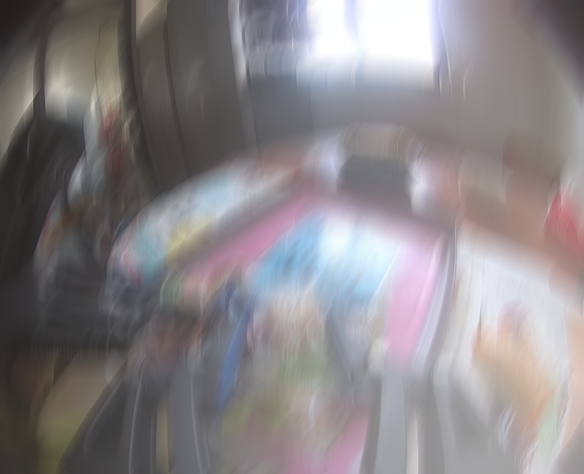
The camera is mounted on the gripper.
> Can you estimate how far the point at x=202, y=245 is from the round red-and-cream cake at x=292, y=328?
16.6 cm
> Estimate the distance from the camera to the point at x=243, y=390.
10.4 cm
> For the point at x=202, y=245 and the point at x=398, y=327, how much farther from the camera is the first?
7.0 cm
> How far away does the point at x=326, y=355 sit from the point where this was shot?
9.6 cm
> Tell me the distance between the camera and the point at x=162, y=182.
142.6 cm
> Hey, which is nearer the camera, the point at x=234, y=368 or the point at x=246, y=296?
the point at x=234, y=368
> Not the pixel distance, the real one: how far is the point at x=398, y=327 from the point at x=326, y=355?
8.9 cm
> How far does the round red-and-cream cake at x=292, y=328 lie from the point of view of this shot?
9.2 cm
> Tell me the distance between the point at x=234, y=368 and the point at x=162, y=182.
173.8 cm
